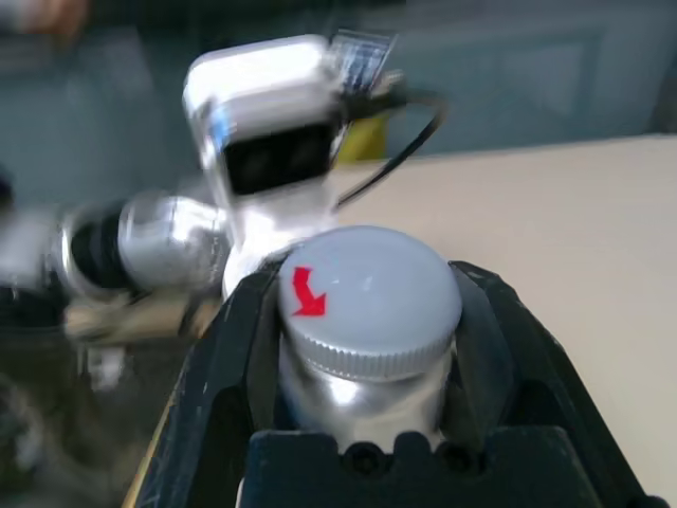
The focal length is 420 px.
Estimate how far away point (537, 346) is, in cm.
8.5
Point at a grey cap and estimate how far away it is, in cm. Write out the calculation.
Position in the image: (370, 298)
Endpoints: (279, 303), (460, 303)
Size in the image = 460 − 279 = 181 px
True size ≈ 4.7 cm
Distance from the camera = focal length × true size ÷ size in the image = 420 × 4.7 ÷ 181 = 10.9 cm
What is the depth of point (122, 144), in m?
1.347
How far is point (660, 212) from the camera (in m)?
0.456
